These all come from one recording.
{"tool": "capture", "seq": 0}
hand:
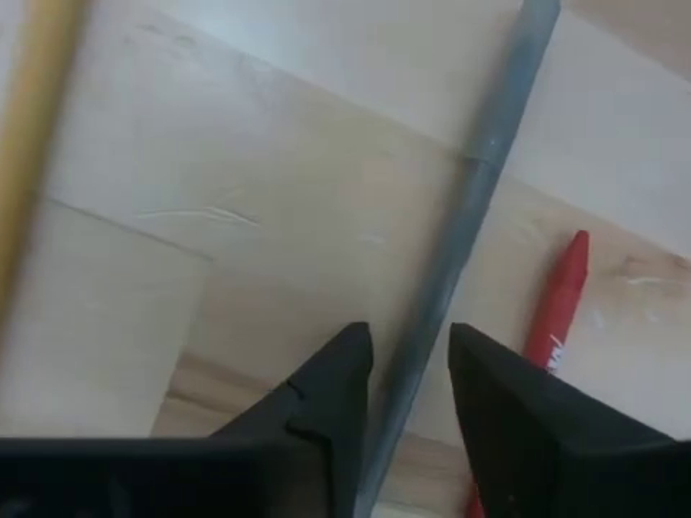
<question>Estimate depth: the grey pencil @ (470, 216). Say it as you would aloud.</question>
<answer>Eleven centimetres.</answer>
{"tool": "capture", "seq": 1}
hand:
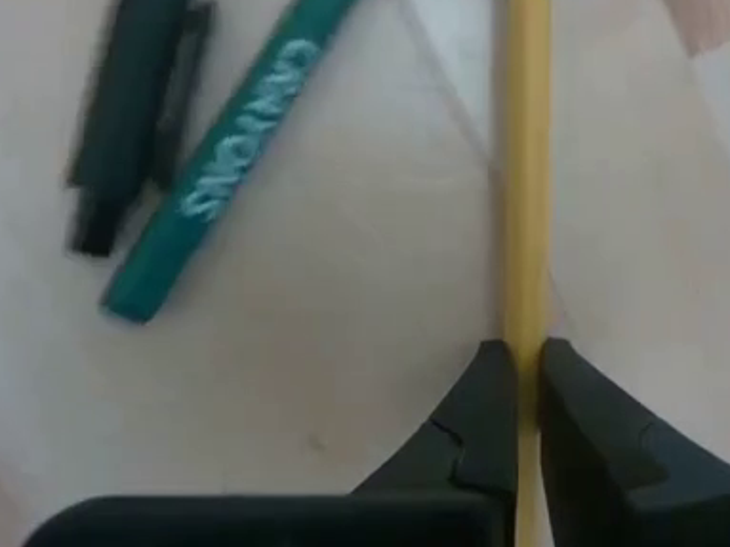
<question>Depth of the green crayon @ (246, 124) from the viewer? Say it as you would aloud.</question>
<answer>Ten centimetres.</answer>
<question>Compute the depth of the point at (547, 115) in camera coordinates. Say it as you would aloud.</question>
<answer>Ten centimetres.</answer>
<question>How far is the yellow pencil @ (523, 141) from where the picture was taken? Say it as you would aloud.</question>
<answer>Ten centimetres.</answer>
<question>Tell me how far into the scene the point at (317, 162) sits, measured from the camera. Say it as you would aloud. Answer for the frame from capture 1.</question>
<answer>Ten centimetres.</answer>
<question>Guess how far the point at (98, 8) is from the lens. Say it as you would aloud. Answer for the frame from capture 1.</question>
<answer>Ten centimetres.</answer>
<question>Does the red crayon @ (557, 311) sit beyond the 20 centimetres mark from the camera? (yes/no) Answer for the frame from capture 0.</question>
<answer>No.</answer>
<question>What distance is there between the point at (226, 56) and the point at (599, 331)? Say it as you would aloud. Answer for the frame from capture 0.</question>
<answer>Eleven centimetres.</answer>
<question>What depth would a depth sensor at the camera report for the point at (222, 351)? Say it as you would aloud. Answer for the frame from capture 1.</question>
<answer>Eleven centimetres.</answer>
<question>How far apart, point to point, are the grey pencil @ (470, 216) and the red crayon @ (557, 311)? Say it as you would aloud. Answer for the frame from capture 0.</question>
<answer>Three centimetres.</answer>
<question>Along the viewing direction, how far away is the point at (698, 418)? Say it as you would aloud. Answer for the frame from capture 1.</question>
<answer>Twelve centimetres.</answer>
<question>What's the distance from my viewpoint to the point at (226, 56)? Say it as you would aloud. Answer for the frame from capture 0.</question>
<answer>Ten centimetres.</answer>
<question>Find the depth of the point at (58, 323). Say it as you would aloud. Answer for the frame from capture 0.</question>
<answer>Nine centimetres.</answer>
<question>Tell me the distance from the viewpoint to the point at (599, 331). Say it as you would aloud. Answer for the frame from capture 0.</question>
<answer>Twelve centimetres.</answer>
